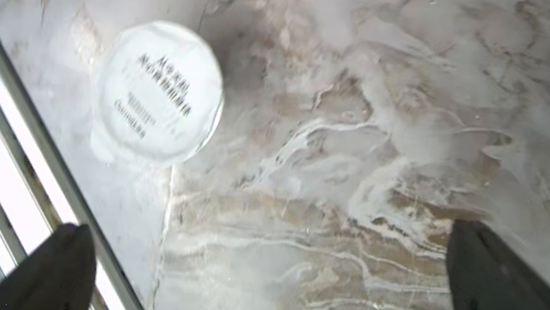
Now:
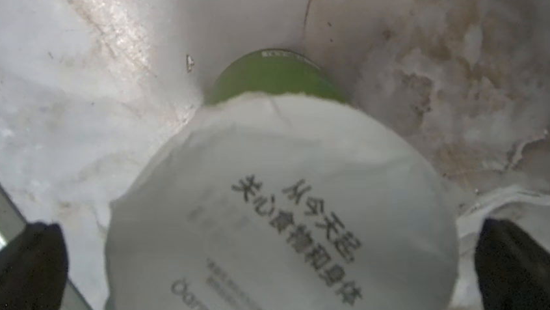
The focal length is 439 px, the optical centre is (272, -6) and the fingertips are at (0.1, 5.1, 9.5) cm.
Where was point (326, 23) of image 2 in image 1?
[209, 30]
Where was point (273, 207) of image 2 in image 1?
[153, 69]
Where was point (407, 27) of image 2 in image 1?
[251, 31]
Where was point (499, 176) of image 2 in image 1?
[309, 113]
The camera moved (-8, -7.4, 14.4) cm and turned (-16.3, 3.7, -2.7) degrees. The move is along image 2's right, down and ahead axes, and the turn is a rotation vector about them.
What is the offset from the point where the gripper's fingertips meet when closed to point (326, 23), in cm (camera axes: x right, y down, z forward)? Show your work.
Same point in image 1: (209, 30)
Lens distortion: small
With the camera's turn undone = (209, 30) rotated by (16.3, -3.7, 2.7) degrees = (179, -100)
Parallax in x = 179 - 326 = -147 px
Pixels from centre = 179 - 272 = -93 px
Depth = (focal length * move right - pixels from centre * move ahead) / parallax = (439 * (-8) - (-93) * 14.4) / (-147) = (-3512 - (-1339.2)) / (-147) = -2172.8 / (-147) = 14.8 cm
Right of the camera = (x - centre x) * depth / focal length = (326 - 272) * 14.8 / 439 = 1.8 cm
Down from the camera = (y - centre y) * depth / focal length = (23 - (-6)) * 14.8 / 439 = 1.0 cm
From the fingertips = (right, down, depth) - fingertips = (1.8, 1.0, 14.8) - (0.1, 5.1, 9.5) = (1.7, -4.1, 5.3) cm
If I closed now, would that point be between the fingertips? no
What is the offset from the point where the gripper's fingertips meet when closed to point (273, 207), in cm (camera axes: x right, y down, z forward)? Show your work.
Same point in image 1: (153, 69)
Lens distortion: small
With the camera's turn undone = (153, 69) rotated by (16.3, -3.7, 2.7) degrees = (122, -63)
Parallax in y = -63 - 207 = -270 px
Pixels from centre = -63 - (-6) = -57 px
Depth = (focal length * move down - pixels from centre * move ahead) / parallax = (439 * (-7.4) - (-57) * 14.4) / (-270) = (-3248.6 - (-820.8)) / (-270) = -2427.8 / (-270) = 9.0 cm
Right of the camera ~ 0.0 cm
Down from the camera ~ 4.1 cm
From the fingertips = (right, down, depth) - fingertips = (0.0, 4.1, 9.0) - (0.1, 5.1, 9.5) = (-0.1, -1.0, -0.5) cm
If I closed now, would that point be between the fingertips? maybe
